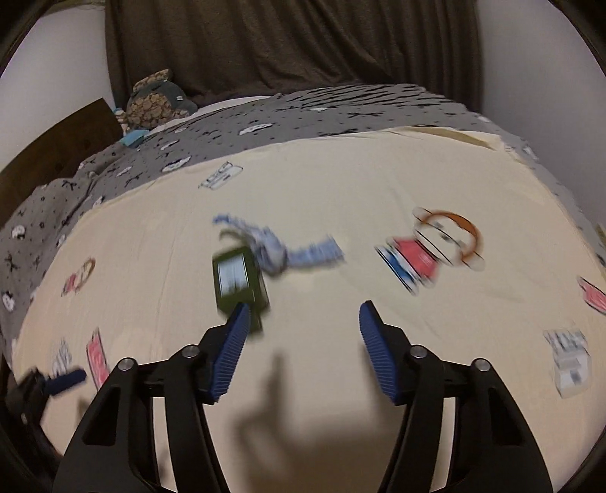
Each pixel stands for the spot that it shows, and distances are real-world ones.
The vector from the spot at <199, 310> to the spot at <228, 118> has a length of 0.792m.
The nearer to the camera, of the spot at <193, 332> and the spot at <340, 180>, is the spot at <193, 332>.
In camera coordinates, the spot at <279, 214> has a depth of 0.275m.
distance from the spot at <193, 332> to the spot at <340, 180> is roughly 0.253m
